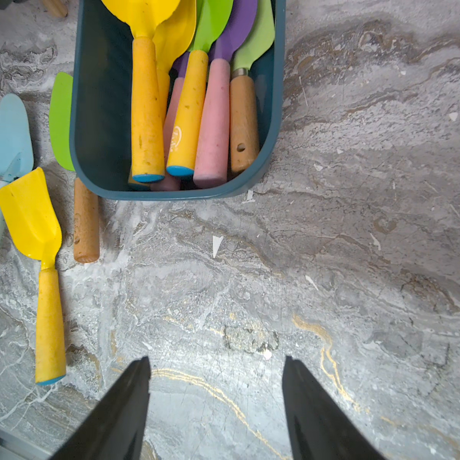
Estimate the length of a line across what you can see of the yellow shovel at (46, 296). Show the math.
Real span ≈ 19.8 cm
Edges: (21, 177), (63, 377)
Apparent span = √((63 − 21)² + (377 − 177)²) = 204 px
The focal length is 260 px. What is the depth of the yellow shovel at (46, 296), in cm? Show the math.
Depth = focal length × real span / apparent span = 260 × 19.8 / 204 = 25.2 cm
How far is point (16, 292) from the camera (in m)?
0.300
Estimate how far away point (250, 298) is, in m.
0.218
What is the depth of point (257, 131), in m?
0.197
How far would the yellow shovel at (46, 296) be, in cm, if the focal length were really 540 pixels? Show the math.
Depth = focal length × real span / apparent span = 540 × 19.8 / 204 = 52.4 cm
